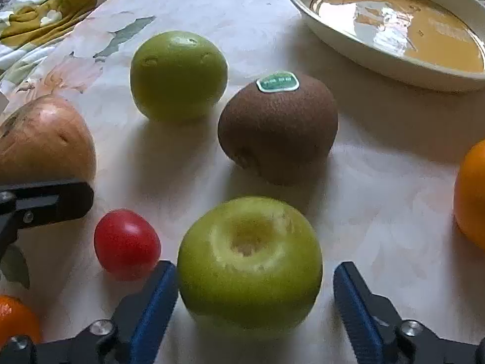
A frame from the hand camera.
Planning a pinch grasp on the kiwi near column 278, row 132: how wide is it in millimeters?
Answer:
Somewhere near 49 mm.
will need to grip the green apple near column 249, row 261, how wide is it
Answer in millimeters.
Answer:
About 48 mm across.
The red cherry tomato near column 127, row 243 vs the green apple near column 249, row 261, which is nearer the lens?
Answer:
I'd say the green apple.
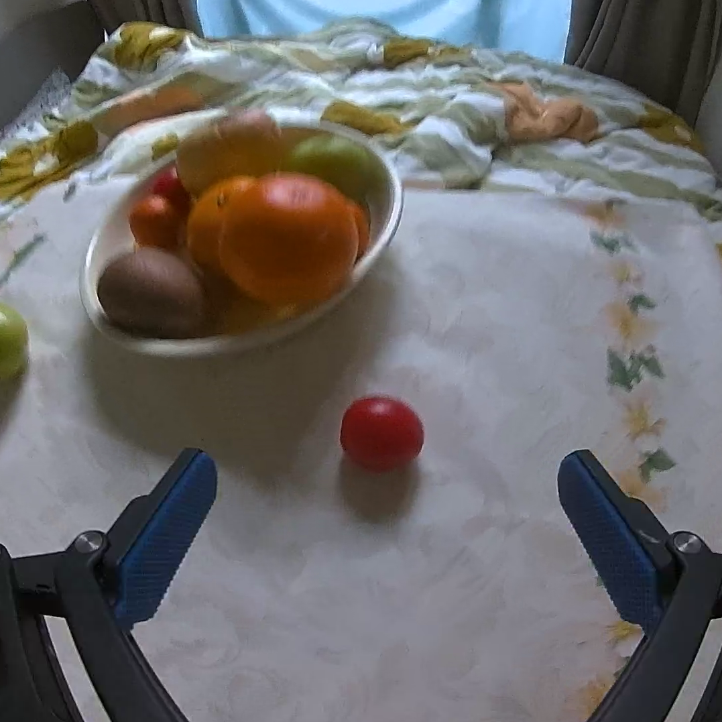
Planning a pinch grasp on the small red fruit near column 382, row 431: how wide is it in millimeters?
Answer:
Somewhere near 33 mm.
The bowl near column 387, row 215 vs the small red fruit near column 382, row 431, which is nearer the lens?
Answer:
I'd say the small red fruit.
